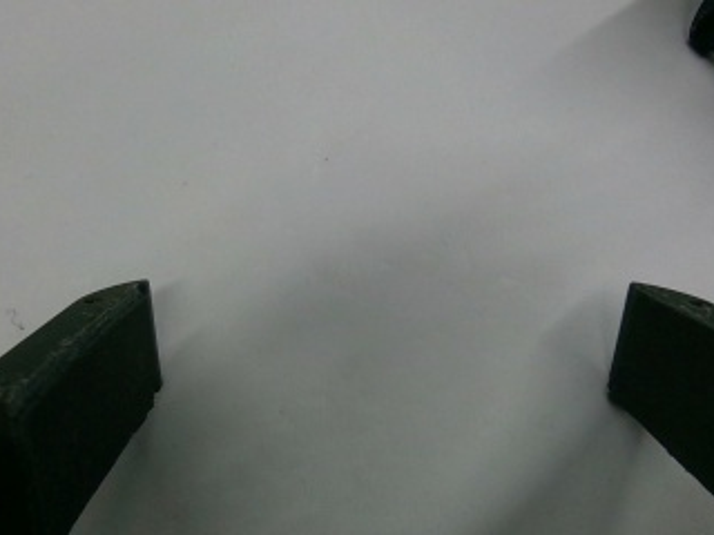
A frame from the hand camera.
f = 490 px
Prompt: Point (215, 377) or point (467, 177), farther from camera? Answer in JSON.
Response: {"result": "point (467, 177)"}

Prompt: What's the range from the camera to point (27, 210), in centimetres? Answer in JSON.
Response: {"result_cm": 11.7}

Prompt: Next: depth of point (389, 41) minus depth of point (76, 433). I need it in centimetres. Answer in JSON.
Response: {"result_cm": 8.1}

